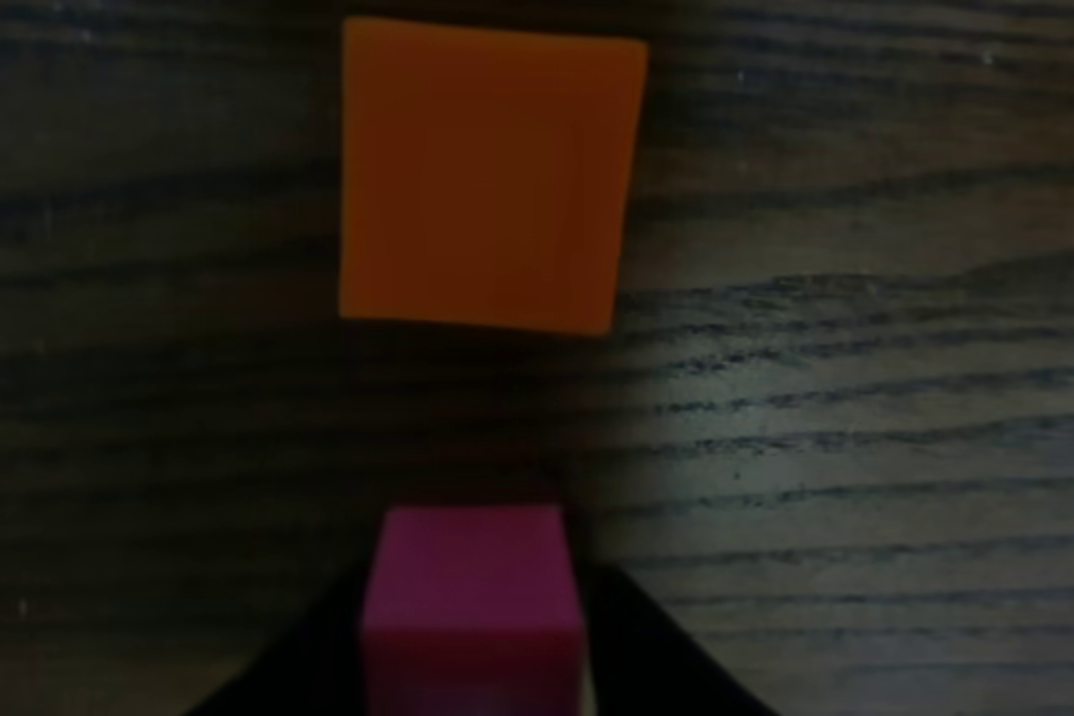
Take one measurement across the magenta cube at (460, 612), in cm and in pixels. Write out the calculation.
Real size ~ 2.6 cm
Edges: (361, 612), (583, 612)
Apparent size = 583 - 361 = 222 px
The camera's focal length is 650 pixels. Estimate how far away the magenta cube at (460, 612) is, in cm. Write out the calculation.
Depth = focal length * real size / apparent size = 650 * 2.6 / 222 = 7.6 cm
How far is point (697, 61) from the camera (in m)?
0.079
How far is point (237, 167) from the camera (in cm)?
8.3
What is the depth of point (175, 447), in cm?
9.5
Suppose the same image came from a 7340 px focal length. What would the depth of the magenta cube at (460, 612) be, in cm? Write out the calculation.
Depth = focal length * real size / apparent size = 7340 * 2.6 / 222 = 86.0 cm
